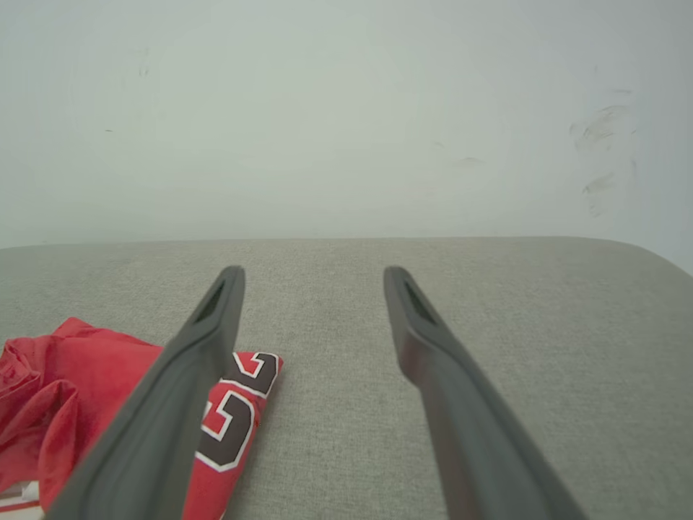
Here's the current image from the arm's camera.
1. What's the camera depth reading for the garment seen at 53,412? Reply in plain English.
Seen from the camera, the garment seen at 53,412 lies at a depth of 18.7 cm.
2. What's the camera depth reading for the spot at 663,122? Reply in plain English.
Seen from the camera, the spot at 663,122 lies at a depth of 55.7 cm.
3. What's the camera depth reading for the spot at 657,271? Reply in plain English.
Seen from the camera, the spot at 657,271 lies at a depth of 40.7 cm.
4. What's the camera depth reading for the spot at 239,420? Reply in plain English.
Seen from the camera, the spot at 239,420 lies at a depth of 20.5 cm.
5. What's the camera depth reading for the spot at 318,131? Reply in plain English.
Seen from the camera, the spot at 318,131 lies at a depth of 60.1 cm.
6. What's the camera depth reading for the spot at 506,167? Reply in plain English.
Seen from the camera, the spot at 506,167 lies at a depth of 60.6 cm.
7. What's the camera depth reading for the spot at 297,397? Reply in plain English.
The distance from the camera to the spot at 297,397 comes out to 24.9 cm.
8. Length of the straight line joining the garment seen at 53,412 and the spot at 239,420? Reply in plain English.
Measured in 3D, the distance from the garment seen at 53,412 to the spot at 239,420 is 10.9 cm.
